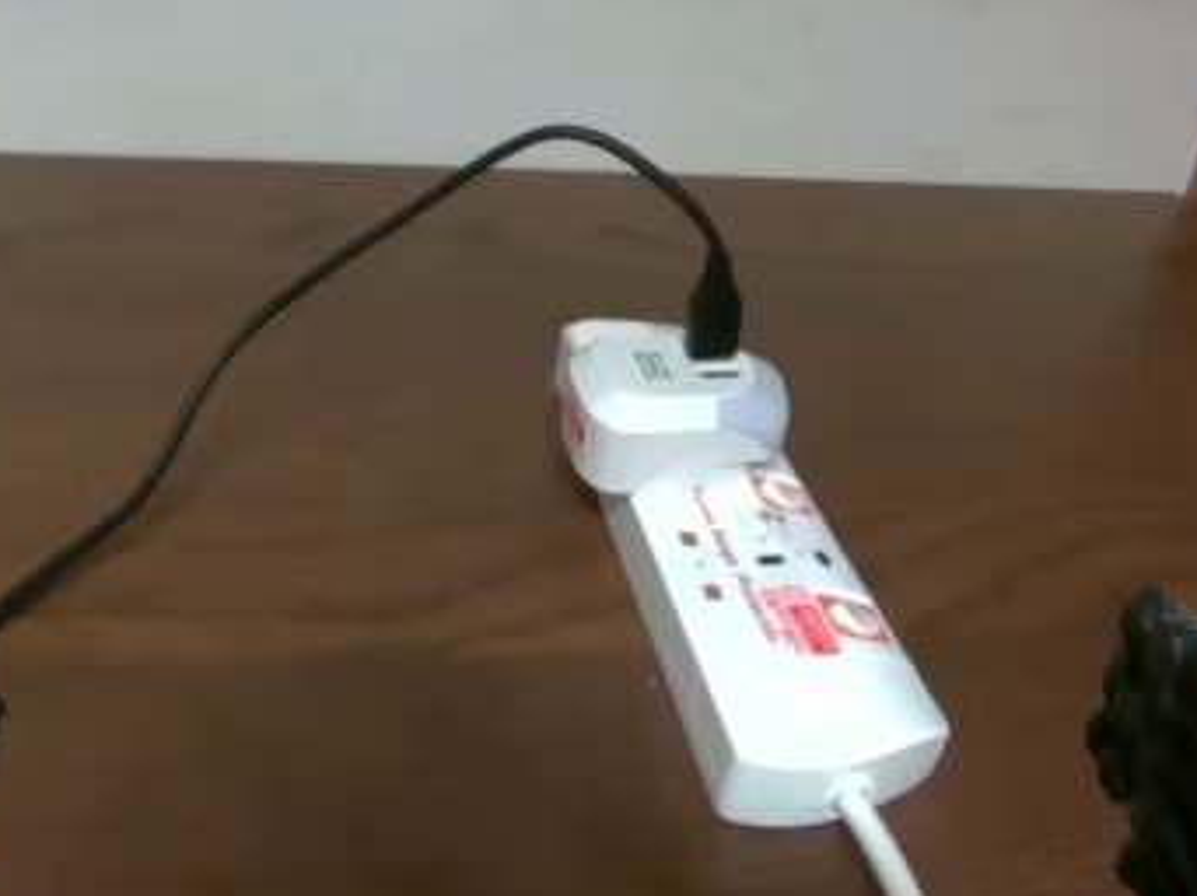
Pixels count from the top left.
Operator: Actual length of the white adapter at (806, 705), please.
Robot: 15.9 cm
